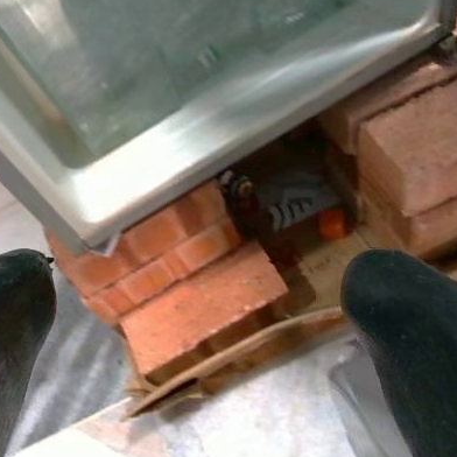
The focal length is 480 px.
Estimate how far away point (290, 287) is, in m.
0.60
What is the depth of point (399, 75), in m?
0.48
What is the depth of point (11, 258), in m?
0.09
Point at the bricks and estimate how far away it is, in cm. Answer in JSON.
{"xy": [199, 306], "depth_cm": 56.5}
